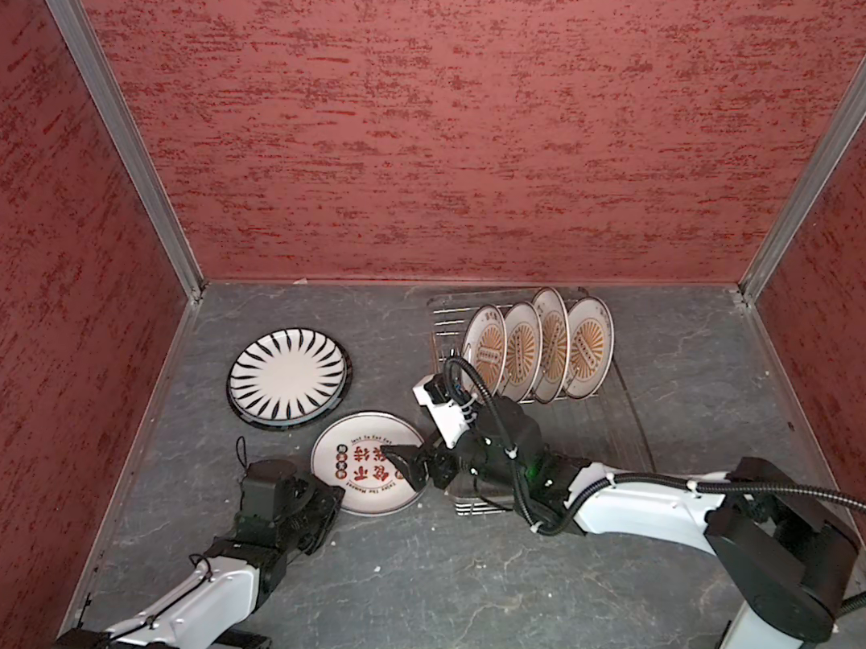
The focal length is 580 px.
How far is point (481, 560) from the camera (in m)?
0.87
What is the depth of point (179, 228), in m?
1.17
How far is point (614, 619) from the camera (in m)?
0.82
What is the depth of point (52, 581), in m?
0.83
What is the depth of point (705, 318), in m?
1.20
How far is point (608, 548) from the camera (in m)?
0.89
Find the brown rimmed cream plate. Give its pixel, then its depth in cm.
(274, 388), 104.2 cm
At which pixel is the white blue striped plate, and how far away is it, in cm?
(288, 376), 106.4 cm
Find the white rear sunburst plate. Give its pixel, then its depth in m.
(592, 333), 1.008 m
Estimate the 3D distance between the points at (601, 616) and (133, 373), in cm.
88.3
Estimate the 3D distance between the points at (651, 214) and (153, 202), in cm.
95.3
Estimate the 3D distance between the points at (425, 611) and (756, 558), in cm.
50.6
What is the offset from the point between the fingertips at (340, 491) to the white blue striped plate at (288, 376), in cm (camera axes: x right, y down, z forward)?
-12.3, -17.0, 15.3
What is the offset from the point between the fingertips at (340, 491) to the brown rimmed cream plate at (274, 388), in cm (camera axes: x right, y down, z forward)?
-14.2, -15.2, 13.1
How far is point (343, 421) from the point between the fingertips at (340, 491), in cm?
12.9
